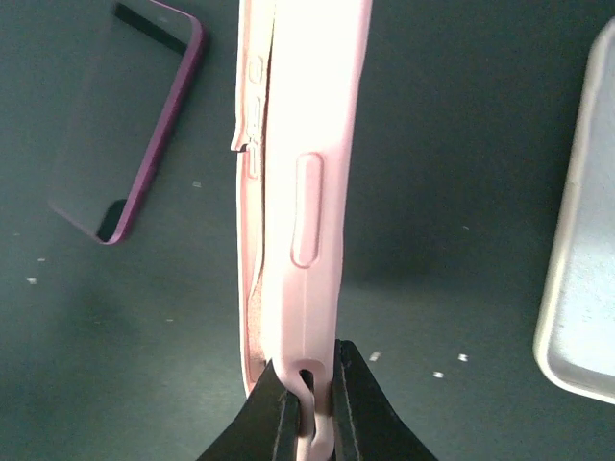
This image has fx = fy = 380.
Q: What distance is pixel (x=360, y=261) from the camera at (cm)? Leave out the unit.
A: 18.6
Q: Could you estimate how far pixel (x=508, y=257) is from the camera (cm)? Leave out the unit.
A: 16.4
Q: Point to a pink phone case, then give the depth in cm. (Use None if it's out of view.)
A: (x=307, y=144), 5.4 centimetres
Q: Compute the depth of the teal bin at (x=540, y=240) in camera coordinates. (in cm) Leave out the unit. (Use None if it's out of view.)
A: None
